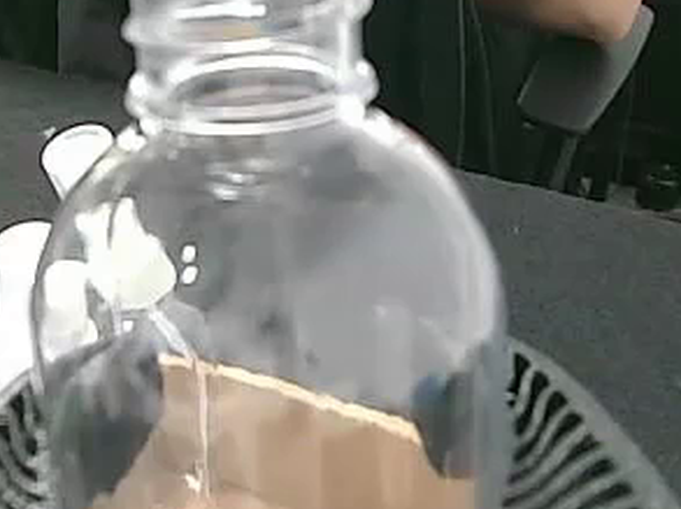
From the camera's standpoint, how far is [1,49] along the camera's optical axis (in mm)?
566

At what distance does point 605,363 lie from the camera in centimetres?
38.0

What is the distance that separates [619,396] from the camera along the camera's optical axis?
0.369 meters

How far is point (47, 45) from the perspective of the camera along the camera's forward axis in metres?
0.566

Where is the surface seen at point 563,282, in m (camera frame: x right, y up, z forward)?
(0.087, -0.011, 0.412)

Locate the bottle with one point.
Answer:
(273, 384)

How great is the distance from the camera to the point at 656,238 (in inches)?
17.06

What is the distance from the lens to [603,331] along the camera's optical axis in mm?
393

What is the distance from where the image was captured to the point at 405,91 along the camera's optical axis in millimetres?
557

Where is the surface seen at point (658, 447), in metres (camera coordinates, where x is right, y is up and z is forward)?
(0.104, -0.063, 0.352)

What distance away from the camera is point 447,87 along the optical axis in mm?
552
